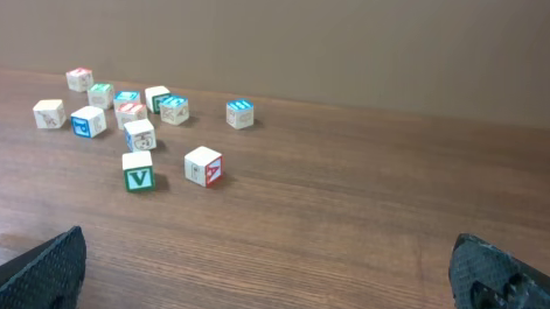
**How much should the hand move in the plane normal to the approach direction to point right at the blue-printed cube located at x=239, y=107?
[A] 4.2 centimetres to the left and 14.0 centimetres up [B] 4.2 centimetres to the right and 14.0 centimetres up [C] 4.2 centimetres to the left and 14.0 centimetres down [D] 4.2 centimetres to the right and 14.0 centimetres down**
C

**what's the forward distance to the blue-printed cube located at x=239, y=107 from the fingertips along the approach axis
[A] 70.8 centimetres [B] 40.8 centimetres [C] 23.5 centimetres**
B

